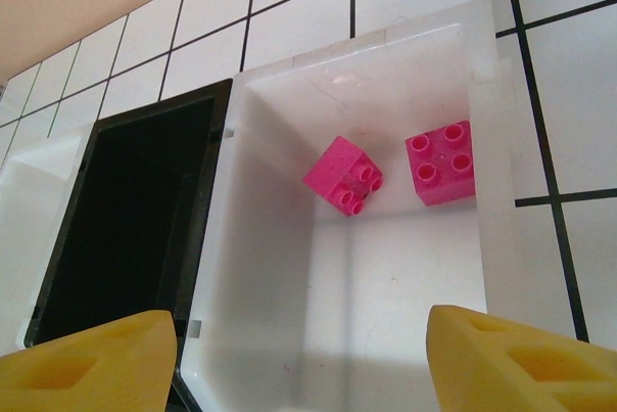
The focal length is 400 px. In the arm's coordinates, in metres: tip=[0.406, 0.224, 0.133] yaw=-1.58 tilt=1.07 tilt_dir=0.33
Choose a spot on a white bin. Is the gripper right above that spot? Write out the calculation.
White bin: at (392, 279)
Going straight down, the gripper lands at: (433, 364)
Gap right in the image ~ -0.012 m
Gap up in the image ~ 0.040 m
Image right, in the arm's axes = (cos(yaw), sin(yaw)) = (cos(-1.58), sin(-1.58)) = (-0.009, -1.000)
Image up, in the arm's axes = (-sin(yaw), cos(yaw)) = (1.000, -0.009)
Move = gap right * image right + gap up * image up = -0.012 * (-0.009, -1.000) + 0.040 * (1.000, -0.009) = (0.040, 0.012) m
Target = tip + move = (0.406, 0.224) + (0.040, 0.012) = (0.446, 0.236) m
Distance to move = sqrt(0.040**2 + 0.012**2) = 0.042 m
Lined up (within 0.02 m)? 0.042 >= 0.02, so no
